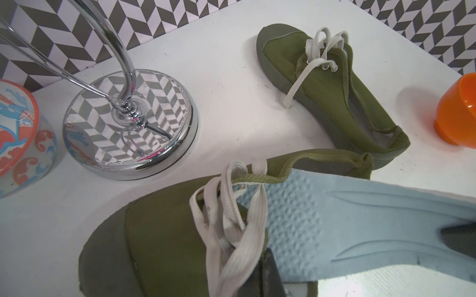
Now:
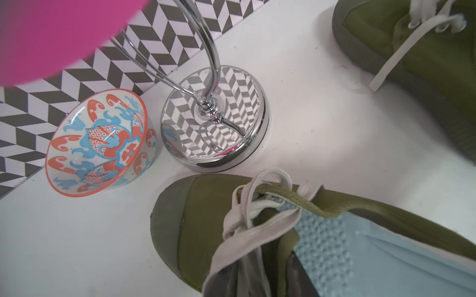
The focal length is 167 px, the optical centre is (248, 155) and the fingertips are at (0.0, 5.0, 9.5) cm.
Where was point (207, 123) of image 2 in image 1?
[129, 127]
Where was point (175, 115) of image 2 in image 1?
[92, 117]
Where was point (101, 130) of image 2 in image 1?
out of view
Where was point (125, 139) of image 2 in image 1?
[6, 142]
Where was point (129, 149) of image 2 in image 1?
[12, 154]
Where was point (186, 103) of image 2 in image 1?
[107, 104]
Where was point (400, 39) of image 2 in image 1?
[300, 71]
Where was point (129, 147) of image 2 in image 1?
[11, 152]
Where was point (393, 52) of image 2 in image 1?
[296, 79]
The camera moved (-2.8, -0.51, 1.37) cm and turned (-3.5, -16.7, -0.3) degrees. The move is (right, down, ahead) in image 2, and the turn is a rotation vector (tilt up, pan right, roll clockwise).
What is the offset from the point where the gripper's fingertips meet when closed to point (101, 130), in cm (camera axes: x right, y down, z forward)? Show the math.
Match in image 1: out of view, so can't triangulate
Depth by eye ≈ 22.0 cm
Right of the camera ≈ -19.6 cm
Down from the camera ≈ -3.2 cm
From the fingertips = (right, down, depth) - fingertips = (-19.6, -3.2, 22.0) - (0.0, 5.0, 9.5) = (-19.6, -8.2, 12.5) cm
Is that point where the fingertips would close? no
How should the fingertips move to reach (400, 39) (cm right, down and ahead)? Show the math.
Match in image 1: (300, 71)
Lens distortion: small
Corrected for the turn = (300, 71) rotated by (3.5, 16.7, 0.3) degrees = (365, 44)
Disparity in x = 365 - 400 = -35 px
Pixels from centre = 365 - 248 = 117 px
Depth = (focal length × move right - pixels from centre × move ahead) / disparity = (167 × (-2.8) - 117 × 1.37) / (-35) = (-467.6 - 160.29) / (-35) = -627.89 / (-35) = 17.9 cm
Right of the camera ≈ 16.3 cm
Down from the camera ≈ -11.8 cm
From the fingertips = (right, down, depth) - fingertips = (16.3, -11.8, 17.9) - (0.0, 5.0, 9.5) = (16.3, -16.8, 8.4) cm
Is that point where the fingertips would close? no
